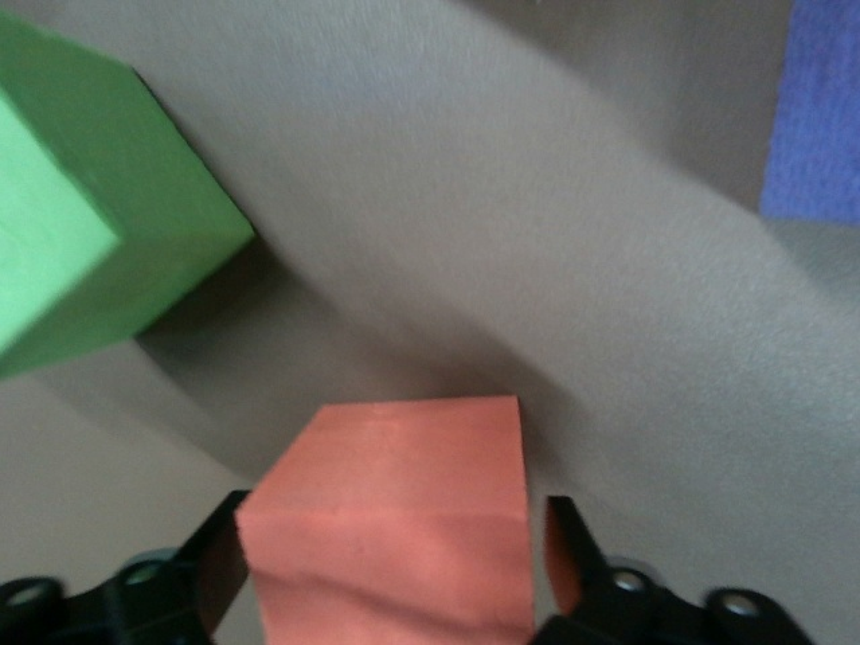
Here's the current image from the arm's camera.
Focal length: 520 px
Estimate the left/right move needed to align the gripper with the green cube at (81, 190).
Answer: Roughly 56 mm to the left.
For this image, determine the depth of the orange block at (391, 530).
Answer: 103 mm from the camera.
Looking at this photo, what's the depth of the green cube at (81, 190)?
Answer: The green cube at (81, 190) sits about 97 mm away.
